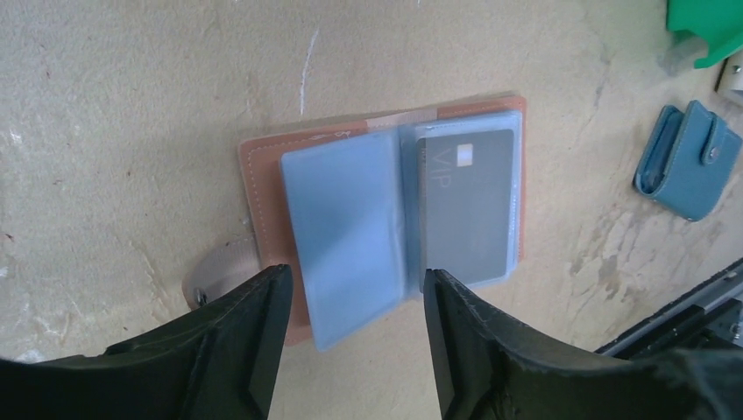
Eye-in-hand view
left/right shift for the card holder at pixel (689,157): right 254 mm
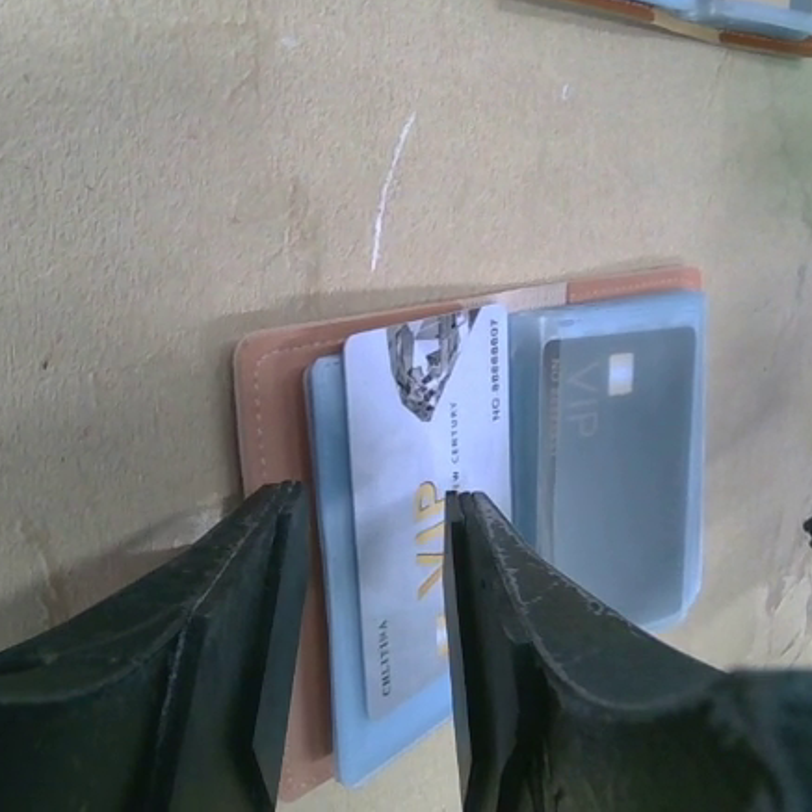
left/right shift for the white VIP card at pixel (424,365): right 10 mm
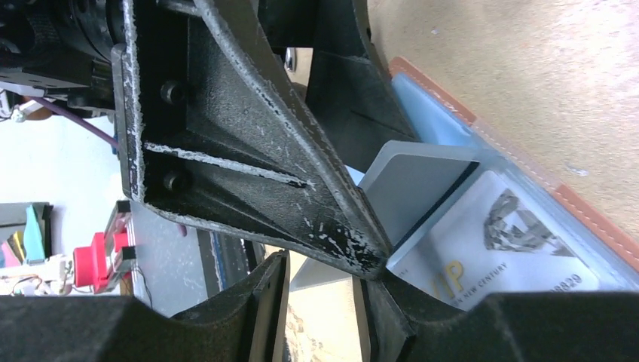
left/right shift for the VIP credit card: right 66 mm
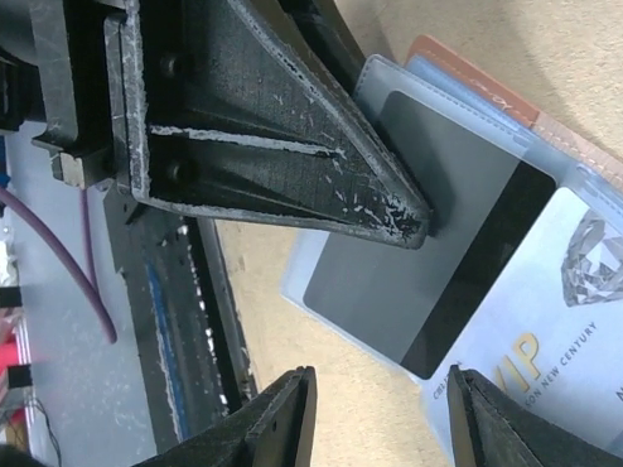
left/right shift for the VIP credit card at pixel (589,328): right 51 mm
